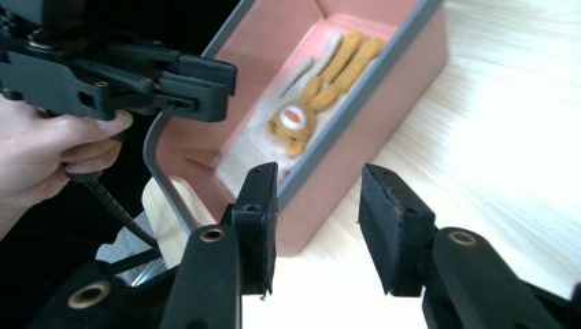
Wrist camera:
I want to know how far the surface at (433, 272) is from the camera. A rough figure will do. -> 7 centimetres
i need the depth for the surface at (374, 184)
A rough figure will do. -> 9 centimetres
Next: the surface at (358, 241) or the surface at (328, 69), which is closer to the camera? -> the surface at (358, 241)
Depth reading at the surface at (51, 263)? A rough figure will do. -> 118 centimetres
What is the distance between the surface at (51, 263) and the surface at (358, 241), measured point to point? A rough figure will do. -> 142 centimetres
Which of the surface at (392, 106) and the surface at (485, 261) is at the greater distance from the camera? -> the surface at (392, 106)
